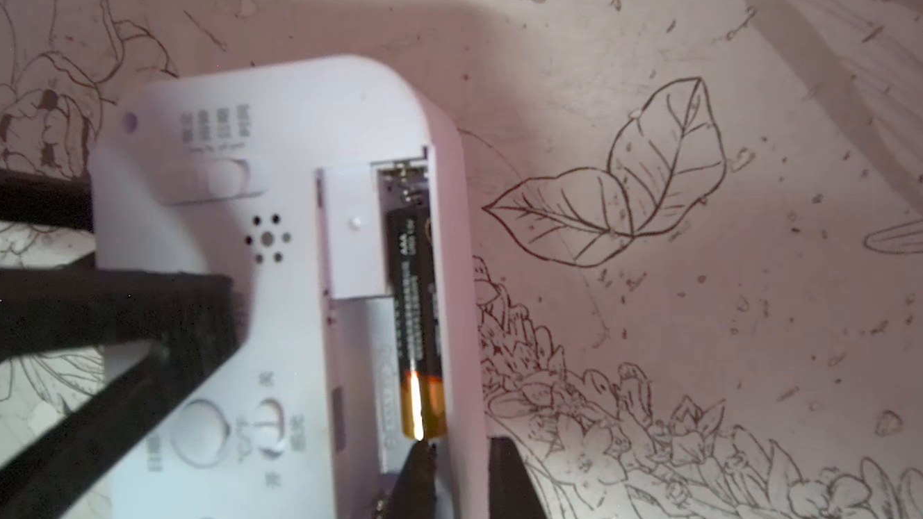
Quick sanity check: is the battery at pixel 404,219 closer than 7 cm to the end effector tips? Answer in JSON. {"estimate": true}
